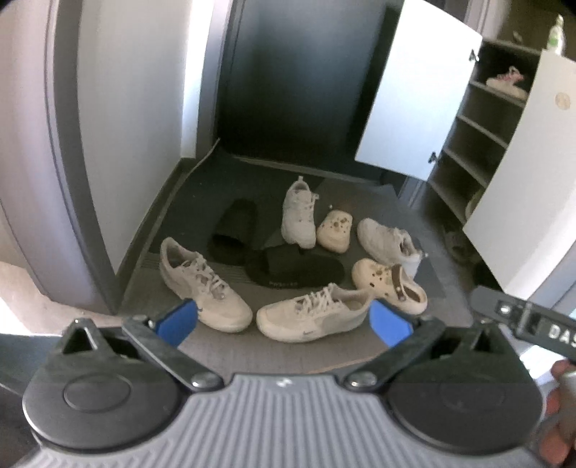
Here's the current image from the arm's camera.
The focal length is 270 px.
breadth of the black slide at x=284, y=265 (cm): 11.7
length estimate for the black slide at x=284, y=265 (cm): 28.4
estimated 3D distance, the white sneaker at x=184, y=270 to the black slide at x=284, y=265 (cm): 26.0
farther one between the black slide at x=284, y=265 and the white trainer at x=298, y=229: white trainer
